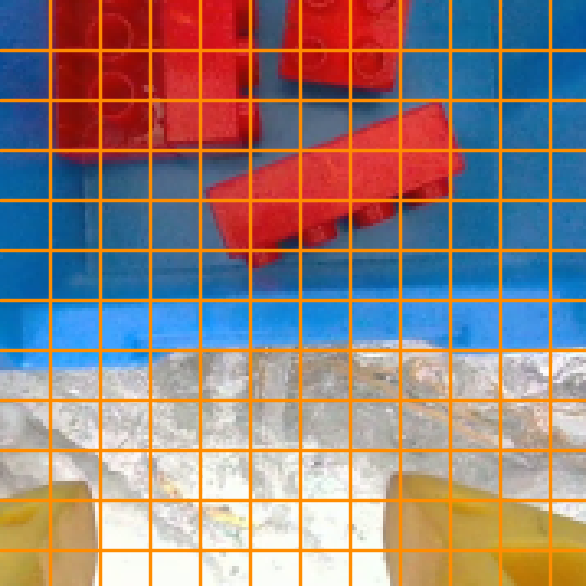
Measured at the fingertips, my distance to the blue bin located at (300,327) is 2.4 inches.
